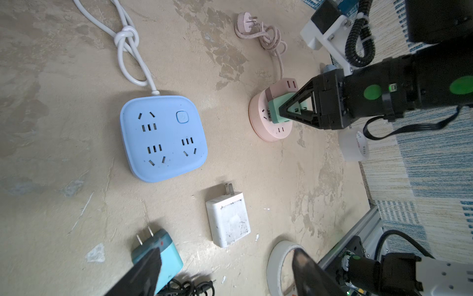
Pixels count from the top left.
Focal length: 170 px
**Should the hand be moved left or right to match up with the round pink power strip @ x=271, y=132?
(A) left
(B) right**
B

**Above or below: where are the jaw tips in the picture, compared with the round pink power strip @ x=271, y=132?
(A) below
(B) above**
A

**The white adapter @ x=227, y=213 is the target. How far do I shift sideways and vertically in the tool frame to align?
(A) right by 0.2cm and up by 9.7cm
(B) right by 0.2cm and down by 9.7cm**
B

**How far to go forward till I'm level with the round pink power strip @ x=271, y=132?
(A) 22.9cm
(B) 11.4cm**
A

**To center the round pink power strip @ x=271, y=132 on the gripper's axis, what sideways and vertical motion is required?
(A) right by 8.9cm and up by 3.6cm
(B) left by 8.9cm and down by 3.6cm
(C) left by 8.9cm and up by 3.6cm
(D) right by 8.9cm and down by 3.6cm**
D

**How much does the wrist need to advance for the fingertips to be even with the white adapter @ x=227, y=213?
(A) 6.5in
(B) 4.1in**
B

